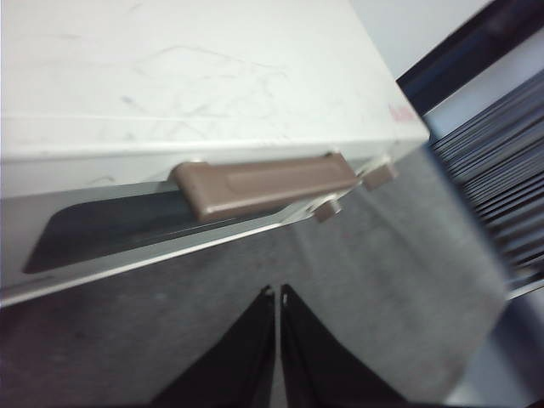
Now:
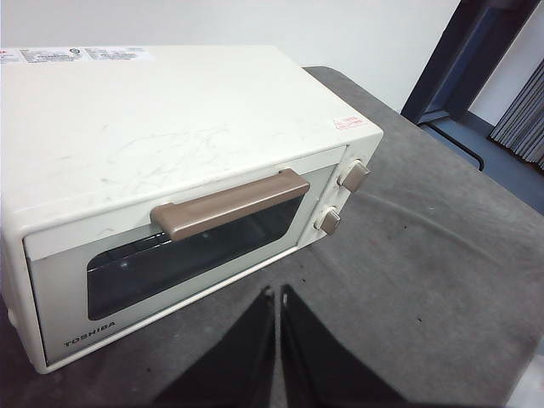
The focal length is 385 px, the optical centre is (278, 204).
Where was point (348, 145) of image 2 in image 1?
[397, 142]
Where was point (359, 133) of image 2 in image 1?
[410, 132]
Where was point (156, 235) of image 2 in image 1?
[160, 194]
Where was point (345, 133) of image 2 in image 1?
[399, 126]
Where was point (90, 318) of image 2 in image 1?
[24, 271]
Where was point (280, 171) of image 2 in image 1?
[329, 153]
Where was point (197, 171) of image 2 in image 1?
[251, 127]
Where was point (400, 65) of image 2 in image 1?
[400, 50]
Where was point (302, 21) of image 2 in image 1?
out of view
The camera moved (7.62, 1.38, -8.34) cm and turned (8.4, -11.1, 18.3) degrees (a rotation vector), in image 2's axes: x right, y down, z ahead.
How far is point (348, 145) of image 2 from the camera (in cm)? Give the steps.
In image 1: (397, 142)
Lens distortion: small
Without the rotation = (397, 142) rotated by (-8.4, 11.1, -18.3) degrees = (462, 147)
Parallax in x = 462 − 348 = 114 px
Pixels from centre = 462 − 278 = 184 px
Depth = (focal length × move right − pixels from centre × move ahead) ÷ parallax = (385 × 7.62 − 184 × (-8.34)) ÷ 114 = (2933.7 − (-1534.56)) ÷ 114 = 4468.26 ÷ 114 = 39.2 cm
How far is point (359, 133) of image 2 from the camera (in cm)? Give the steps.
In image 1: (410, 132)
Lens distortion: small
Without the rotation = (410, 132) rotated by (-8.4, 11.1, -18.3) degrees = (471, 133)
Parallax in x = 471 − 359 = 112 px
Pixels from centre = 471 − 278 = 193 px
Depth = (focal length × move right − pixels from centre × move ahead) ÷ parallax = (385 × 7.62 − 193 × (-8.34)) ÷ 112 = (2933.7 − (-1609.62)) ÷ 112 = 4543.32 ÷ 112 = 40.6 cm
